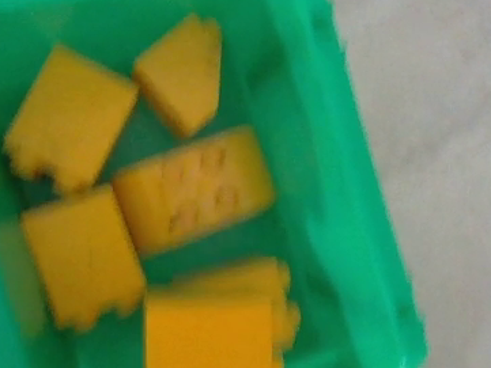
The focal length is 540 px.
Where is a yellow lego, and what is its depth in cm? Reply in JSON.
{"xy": [74, 114], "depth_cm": 18.2}
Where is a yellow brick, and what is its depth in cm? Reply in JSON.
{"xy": [176, 74], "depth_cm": 19.1}
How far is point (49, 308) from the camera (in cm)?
18.1
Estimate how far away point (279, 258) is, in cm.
23.3
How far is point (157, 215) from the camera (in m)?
0.202
